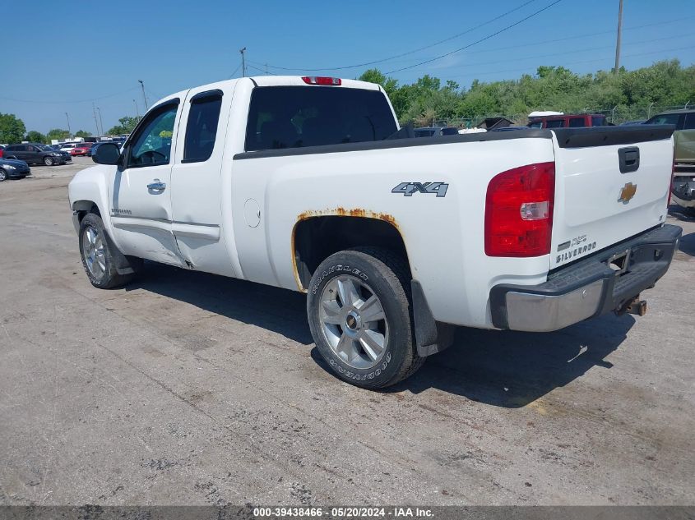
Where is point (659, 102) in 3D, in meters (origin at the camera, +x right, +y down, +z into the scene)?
(19.91, -10.09, 36.00)

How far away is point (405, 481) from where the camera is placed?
2750mm

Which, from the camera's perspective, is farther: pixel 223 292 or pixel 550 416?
pixel 223 292

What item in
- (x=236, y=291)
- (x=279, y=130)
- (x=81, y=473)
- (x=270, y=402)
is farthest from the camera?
(x=236, y=291)

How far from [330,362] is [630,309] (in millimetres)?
2047

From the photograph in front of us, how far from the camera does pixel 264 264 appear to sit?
166 inches

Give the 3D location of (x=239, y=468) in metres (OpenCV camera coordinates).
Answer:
(-0.56, 1.09, 2.93)

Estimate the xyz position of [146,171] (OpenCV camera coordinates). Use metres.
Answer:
(-1.88, -0.83, 5.29)

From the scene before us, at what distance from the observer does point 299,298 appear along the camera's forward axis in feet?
19.3

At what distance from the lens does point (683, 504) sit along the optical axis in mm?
2502

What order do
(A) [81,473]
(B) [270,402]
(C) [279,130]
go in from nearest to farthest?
1. (A) [81,473]
2. (B) [270,402]
3. (C) [279,130]

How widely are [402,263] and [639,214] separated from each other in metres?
1.64

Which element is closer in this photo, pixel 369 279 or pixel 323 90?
pixel 369 279

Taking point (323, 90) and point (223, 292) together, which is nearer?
point (323, 90)

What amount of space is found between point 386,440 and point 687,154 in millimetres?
10482

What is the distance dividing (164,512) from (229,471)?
1.25 feet

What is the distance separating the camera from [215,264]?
15.5ft

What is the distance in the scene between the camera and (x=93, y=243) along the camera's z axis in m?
6.54

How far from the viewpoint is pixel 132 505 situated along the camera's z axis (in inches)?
106

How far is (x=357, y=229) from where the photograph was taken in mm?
3836

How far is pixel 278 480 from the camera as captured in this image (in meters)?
2.82

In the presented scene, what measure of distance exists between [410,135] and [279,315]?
2.07 metres

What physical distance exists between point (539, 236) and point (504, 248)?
0.18 m
